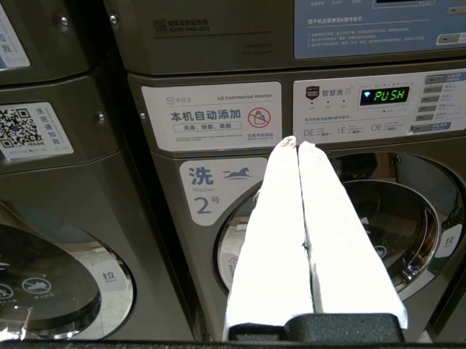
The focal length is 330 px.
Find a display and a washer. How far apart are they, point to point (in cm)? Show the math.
Display: pixel (392, 95), depth ≈ 45.9 cm
Washer: pixel (409, 122), depth ≈ 48.9 cm
Difference in the image plane ≈ 5.1 cm
Depth difference = 48.9 − 45.9 = 3.0 cm
Straight-line distance = √(difference in the image plane² + depth difference²) = √(5.1² + 3.0²) = 5.9 cm
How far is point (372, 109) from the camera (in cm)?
46.8
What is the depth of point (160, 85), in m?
0.429
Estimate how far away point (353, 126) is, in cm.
48.2
